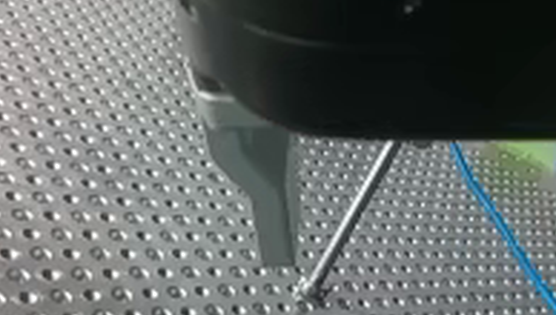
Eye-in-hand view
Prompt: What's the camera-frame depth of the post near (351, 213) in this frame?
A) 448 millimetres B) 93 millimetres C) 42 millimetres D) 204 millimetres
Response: A) 448 millimetres

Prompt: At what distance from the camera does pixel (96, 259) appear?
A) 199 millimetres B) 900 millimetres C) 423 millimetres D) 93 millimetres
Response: C) 423 millimetres

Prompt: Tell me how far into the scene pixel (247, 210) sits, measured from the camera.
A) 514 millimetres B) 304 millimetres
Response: A) 514 millimetres

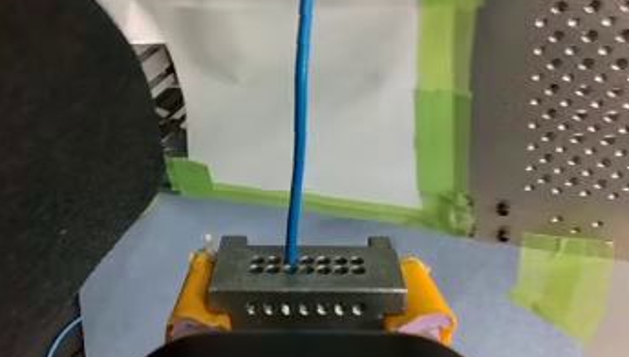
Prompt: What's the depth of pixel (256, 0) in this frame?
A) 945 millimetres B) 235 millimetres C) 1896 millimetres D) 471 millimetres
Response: D) 471 millimetres

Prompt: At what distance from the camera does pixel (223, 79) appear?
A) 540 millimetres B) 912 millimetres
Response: A) 540 millimetres

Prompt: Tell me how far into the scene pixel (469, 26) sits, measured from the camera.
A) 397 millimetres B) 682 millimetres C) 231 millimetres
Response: A) 397 millimetres

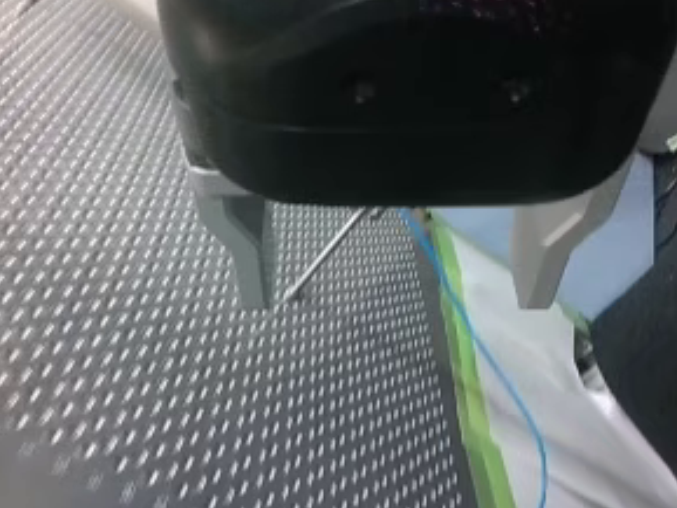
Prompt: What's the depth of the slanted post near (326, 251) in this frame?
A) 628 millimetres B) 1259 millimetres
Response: A) 628 millimetres

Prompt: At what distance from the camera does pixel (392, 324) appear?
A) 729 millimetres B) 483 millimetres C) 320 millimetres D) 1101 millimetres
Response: A) 729 millimetres

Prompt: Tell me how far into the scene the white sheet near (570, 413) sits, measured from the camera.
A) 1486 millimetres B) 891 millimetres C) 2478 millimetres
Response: B) 891 millimetres

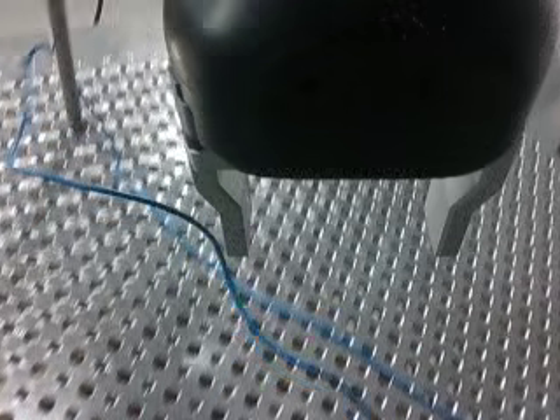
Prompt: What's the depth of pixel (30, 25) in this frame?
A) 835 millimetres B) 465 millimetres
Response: B) 465 millimetres

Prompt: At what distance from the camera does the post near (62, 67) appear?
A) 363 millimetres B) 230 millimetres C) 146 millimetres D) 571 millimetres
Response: A) 363 millimetres

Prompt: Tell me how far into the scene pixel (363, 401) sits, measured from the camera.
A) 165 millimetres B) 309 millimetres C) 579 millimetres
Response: B) 309 millimetres

